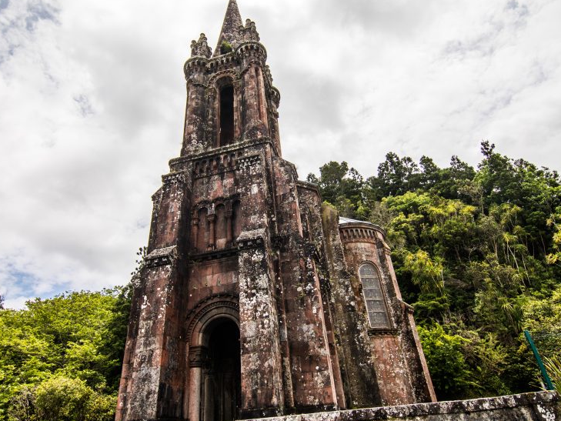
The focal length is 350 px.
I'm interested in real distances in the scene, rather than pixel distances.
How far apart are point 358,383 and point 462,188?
120 feet

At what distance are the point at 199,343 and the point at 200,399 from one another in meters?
1.59

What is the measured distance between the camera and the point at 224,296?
11.3 metres

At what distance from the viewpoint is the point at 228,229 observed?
41.8 feet

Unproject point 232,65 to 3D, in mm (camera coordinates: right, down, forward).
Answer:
(-2464, -7467, 17541)

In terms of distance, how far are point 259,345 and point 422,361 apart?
424 inches

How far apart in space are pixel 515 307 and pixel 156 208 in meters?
25.4

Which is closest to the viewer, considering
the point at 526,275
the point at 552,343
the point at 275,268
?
the point at 552,343

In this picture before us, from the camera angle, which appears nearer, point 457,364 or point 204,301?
point 204,301

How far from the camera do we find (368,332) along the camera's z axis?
14633 mm

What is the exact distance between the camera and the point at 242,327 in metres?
9.54

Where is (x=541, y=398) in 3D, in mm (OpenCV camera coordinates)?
(2973, 2139, 4095)

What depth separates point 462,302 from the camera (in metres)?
30.4

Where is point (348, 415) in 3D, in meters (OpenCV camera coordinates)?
(0.85, 2.55, 4.43)

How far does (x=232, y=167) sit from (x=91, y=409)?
1322 cm

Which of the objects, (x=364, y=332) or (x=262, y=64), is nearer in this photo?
(x=364, y=332)

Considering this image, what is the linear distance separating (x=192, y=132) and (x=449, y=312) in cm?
2446

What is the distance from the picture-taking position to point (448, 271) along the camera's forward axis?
33.5 m

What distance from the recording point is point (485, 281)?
94.9ft

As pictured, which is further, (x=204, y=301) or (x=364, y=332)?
(x=364, y=332)

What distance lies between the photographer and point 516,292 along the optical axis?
27.9 meters

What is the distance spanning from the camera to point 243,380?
8.83 metres

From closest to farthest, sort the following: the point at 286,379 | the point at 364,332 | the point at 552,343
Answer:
the point at 552,343
the point at 286,379
the point at 364,332
